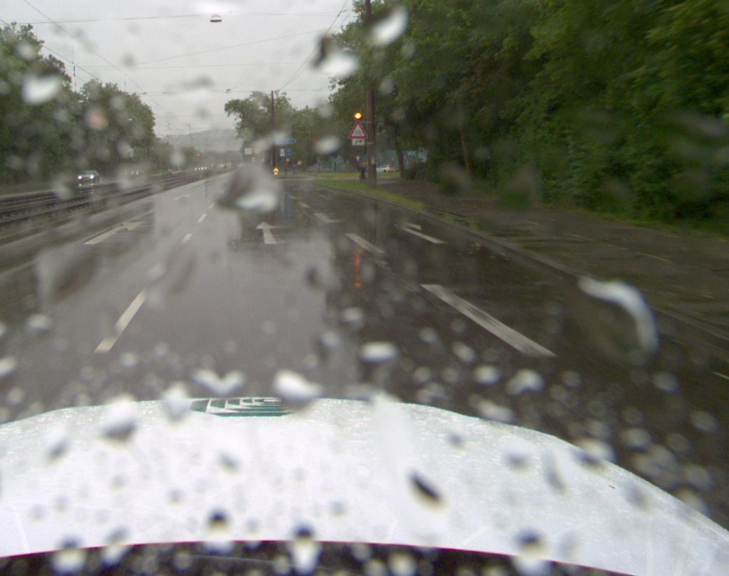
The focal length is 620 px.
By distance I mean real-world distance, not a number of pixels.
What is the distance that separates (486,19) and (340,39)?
28.0 m

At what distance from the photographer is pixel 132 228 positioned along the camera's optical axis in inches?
592

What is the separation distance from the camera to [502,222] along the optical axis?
16.3 metres

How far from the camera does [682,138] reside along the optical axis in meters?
14.1

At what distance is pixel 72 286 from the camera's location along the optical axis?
7717 mm

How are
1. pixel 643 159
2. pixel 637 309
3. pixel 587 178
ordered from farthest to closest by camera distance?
pixel 587 178, pixel 643 159, pixel 637 309

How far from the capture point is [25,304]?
21.7 feet

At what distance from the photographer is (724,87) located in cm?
1199

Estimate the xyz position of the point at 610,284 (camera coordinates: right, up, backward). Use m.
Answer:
(2.82, 0.14, -8.41)

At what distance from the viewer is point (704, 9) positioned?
11.5 m

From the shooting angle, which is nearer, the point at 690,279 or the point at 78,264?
the point at 690,279

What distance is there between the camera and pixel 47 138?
67462 mm

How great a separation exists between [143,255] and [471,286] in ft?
17.8

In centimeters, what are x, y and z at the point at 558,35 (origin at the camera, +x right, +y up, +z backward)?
(493, 654, -1674)

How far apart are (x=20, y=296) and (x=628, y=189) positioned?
14410mm

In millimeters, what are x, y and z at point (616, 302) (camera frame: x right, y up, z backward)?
(2723, -67, -7995)

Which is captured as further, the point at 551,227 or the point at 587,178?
the point at 587,178

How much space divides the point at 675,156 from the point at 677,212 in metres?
1.60

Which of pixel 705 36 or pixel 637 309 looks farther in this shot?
pixel 705 36

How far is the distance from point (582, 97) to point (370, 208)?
1746cm

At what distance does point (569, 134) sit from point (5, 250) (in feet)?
54.7

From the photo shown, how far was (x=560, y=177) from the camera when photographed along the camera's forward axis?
68.0 feet

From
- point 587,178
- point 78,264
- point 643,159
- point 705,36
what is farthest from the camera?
point 587,178
